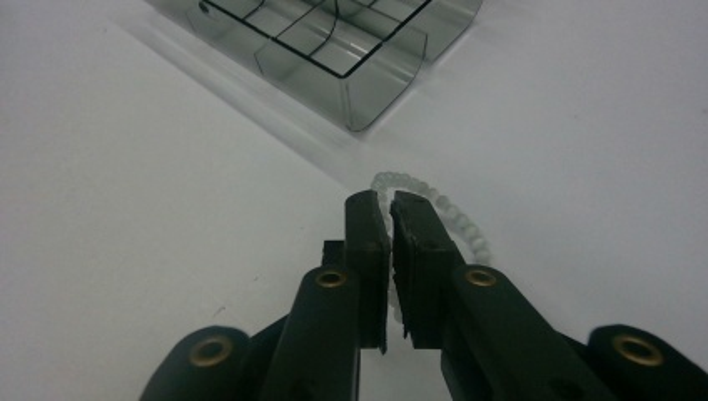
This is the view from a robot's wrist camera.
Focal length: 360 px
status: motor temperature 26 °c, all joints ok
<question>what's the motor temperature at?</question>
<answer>the motor temperature is 26 °c.</answer>
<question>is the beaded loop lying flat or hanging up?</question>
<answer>it's lying flat on the white surface.</answer>
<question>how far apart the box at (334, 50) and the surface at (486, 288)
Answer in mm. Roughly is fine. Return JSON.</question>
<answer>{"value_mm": 178}</answer>
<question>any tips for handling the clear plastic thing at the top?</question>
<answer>grip it gently, it could crack</answer>
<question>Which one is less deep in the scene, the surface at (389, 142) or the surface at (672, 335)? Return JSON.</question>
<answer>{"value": "surface at (672, 335)"}</answer>
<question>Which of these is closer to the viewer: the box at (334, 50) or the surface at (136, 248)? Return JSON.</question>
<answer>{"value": "surface at (136, 248)"}</answer>
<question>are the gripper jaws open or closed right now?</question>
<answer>almost fully closed</answer>
